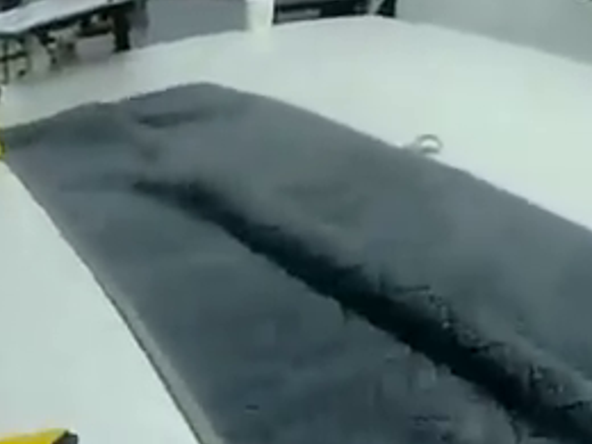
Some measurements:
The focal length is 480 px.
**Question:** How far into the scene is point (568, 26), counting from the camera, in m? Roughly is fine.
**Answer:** Roughly 2.27m.

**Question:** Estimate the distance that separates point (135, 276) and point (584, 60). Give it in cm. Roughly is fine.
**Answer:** Roughly 281cm.

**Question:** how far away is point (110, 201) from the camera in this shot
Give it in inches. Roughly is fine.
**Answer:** Roughly 15in.

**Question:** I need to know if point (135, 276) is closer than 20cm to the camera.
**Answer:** No.

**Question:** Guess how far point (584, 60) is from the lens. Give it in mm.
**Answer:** Roughly 2279mm.

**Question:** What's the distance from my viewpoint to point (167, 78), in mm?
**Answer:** Roughly 722mm.

